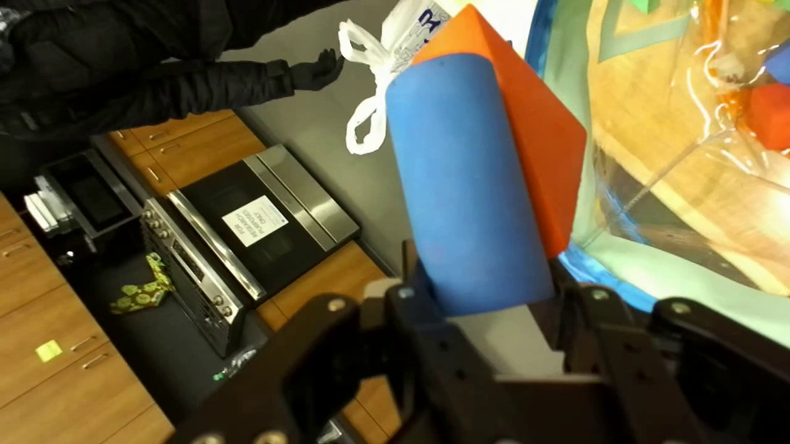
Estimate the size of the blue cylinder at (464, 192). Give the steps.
Real size: about 7.7 cm
Edges: (428, 61), (497, 309)
Apparent size = sqrt((497 - 428)^2 + (309 - 61)^2) = 257 px
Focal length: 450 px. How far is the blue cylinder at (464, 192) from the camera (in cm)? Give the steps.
Distance = focal length * real size / apparent size = 450 * 7.7 / 257 = 13.5 cm
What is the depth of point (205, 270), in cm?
214.2
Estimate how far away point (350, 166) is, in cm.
252.3
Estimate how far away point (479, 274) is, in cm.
12.8
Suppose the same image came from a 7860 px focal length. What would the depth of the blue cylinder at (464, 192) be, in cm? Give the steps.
Distance = focal length * real size / apparent size = 7860 * 7.7 / 257 = 235.5 cm
